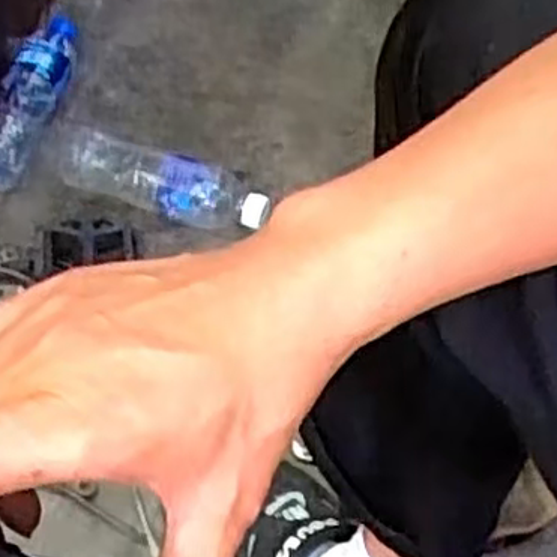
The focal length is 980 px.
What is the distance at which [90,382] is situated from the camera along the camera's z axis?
10.77 inches

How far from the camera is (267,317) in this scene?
0.993 feet

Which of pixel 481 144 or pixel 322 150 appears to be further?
pixel 322 150

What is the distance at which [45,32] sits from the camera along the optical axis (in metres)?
1.077

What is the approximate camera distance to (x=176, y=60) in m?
1.122

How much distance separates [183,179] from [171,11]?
0.966 feet

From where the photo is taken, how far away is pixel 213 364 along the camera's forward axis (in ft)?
0.950

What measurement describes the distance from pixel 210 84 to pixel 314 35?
13.2 cm

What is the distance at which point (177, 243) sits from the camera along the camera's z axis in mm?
950

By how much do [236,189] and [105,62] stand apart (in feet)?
0.866

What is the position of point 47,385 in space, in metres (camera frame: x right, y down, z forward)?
(-0.066, 0.030, 0.274)

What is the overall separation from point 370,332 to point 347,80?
2.657 ft

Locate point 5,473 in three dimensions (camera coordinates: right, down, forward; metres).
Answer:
(-0.074, 0.053, 0.261)

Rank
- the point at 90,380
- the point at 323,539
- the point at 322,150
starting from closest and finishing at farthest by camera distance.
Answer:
the point at 90,380, the point at 323,539, the point at 322,150

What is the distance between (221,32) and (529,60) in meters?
0.829

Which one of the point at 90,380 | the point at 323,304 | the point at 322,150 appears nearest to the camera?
the point at 90,380

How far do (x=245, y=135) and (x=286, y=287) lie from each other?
74.3cm

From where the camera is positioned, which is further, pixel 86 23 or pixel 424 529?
pixel 86 23

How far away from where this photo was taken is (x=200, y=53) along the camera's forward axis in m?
1.119

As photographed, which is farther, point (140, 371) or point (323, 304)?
point (323, 304)

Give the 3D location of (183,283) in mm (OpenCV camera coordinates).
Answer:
(-30, 1, 313)

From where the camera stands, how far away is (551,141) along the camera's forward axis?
0.327 meters

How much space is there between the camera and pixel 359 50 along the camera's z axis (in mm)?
1111
